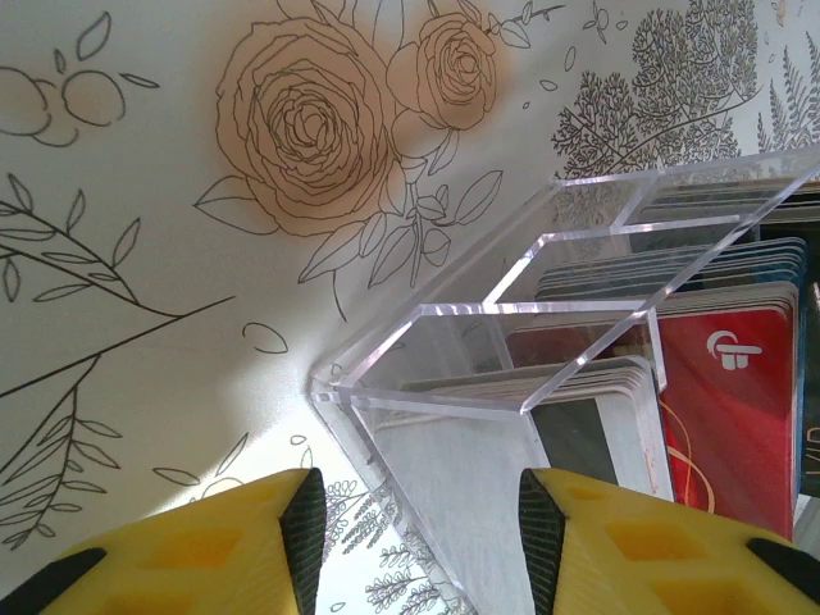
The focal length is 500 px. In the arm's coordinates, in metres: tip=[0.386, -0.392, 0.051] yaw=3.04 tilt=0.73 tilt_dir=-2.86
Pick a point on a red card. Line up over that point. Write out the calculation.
Red card: at (730, 359)
Where the gripper would land: (340, 437)
Error right in the image ≈ 0.056 m
Error up in the image ≈ 0.021 m
Image right, in the arm's axes = (cos(yaw), sin(yaw)) = (cos(3.04), sin(3.04)) = (-0.995, 0.101)
Image up, in the arm's axes = (-sin(yaw), cos(yaw)) = (-0.101, -0.995)
Move = error right × image right + error up × image up = 0.056 × (-0.995, 0.101) + 0.021 × (-0.101, -0.995) = (-0.058, -0.015) m
Target = tip + move = (0.386, -0.392) + (-0.058, -0.015) = (0.328, -0.407) m
Distance to move = √((-0.058)² + (-0.015)²) = 0.060 m
Lined up to begin with (within 0.02 m)? 0.060 ≥ 0.02, so no
